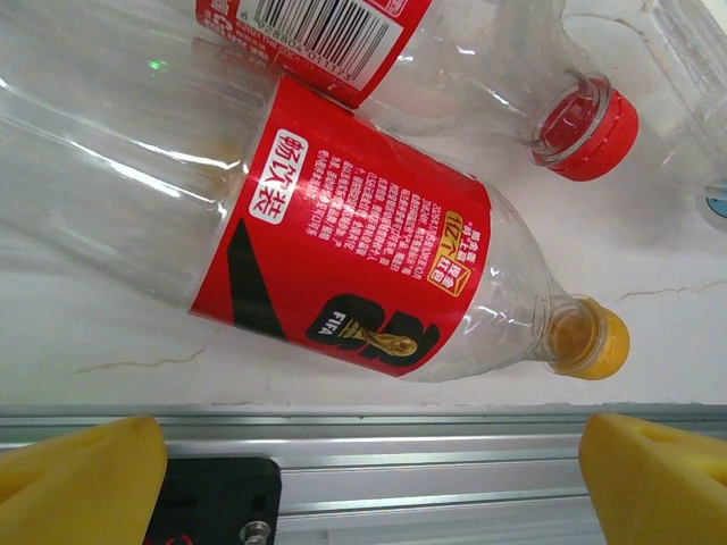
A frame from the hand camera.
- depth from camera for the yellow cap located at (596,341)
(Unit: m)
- approx. 0.164 m
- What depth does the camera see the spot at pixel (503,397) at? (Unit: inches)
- approx. 8.8 in
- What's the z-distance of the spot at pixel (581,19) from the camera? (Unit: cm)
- approx. 16.5 cm
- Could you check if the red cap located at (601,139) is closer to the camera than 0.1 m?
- no
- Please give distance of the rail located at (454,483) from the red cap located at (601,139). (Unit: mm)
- approx. 180 mm
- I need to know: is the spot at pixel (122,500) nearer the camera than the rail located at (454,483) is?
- yes
